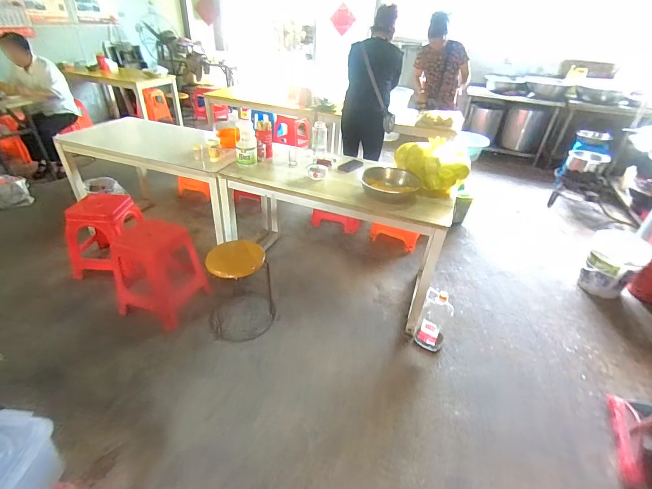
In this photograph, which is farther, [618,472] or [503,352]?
[503,352]

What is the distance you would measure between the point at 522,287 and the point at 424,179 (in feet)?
3.84

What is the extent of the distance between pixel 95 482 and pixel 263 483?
1.918ft

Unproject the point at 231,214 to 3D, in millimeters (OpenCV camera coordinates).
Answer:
(-530, -166, 1904)

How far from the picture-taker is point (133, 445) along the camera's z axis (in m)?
1.32

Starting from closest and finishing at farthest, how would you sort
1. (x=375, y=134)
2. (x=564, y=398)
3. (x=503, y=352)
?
(x=564, y=398) → (x=503, y=352) → (x=375, y=134)

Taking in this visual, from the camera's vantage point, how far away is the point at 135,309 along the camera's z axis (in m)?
1.75

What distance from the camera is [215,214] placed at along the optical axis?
1.89m

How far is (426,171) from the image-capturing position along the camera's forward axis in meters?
1.64

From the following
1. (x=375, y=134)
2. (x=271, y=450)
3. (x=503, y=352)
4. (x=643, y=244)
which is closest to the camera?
(x=271, y=450)

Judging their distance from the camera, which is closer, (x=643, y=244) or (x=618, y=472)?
(x=618, y=472)

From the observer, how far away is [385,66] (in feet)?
7.69

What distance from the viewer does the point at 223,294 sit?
1872 millimetres

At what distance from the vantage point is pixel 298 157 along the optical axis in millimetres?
1952

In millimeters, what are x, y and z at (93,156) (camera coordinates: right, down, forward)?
(-1516, -578, 2214)

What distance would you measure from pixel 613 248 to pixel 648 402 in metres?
0.92

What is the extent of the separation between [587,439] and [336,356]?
3.746ft

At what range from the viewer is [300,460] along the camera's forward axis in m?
1.31

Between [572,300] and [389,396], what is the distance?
143.6 cm

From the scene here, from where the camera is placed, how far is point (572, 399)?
1610 mm

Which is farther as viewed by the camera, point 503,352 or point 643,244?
point 643,244

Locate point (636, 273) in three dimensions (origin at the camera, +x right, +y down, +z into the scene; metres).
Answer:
(1.895, 0.178, 2.072)

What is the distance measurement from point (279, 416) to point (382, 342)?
0.66 m
